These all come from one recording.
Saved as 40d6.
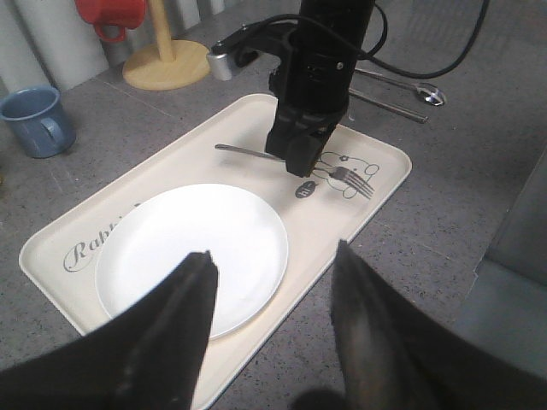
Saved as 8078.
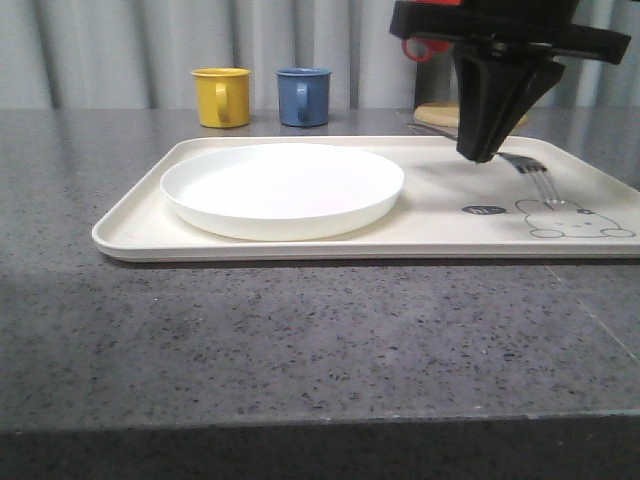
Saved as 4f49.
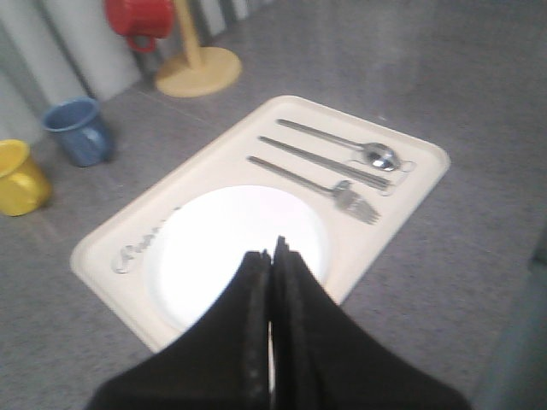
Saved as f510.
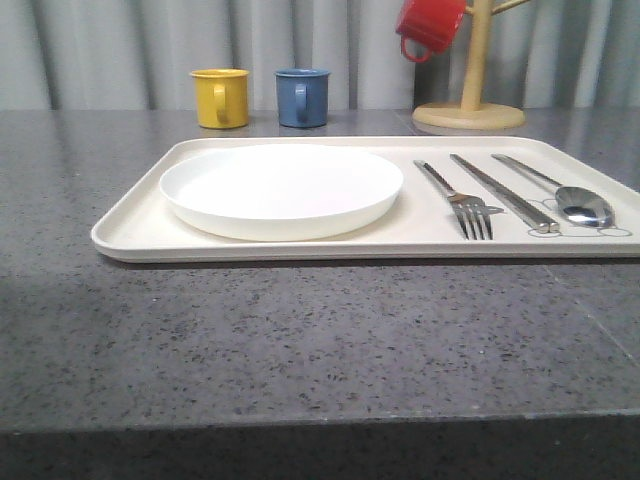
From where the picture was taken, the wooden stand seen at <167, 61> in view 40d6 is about 69.7cm away.
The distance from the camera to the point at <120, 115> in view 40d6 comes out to 61.4cm.
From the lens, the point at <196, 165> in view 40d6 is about 52.3cm away.
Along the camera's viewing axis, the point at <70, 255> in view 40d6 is 43.2cm out.
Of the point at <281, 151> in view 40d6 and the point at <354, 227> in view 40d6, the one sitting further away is the point at <354, 227> in view 40d6.
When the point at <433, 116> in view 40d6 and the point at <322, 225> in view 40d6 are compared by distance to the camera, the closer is the point at <322, 225> in view 40d6.
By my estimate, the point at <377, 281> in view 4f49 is 39.3cm from the camera.
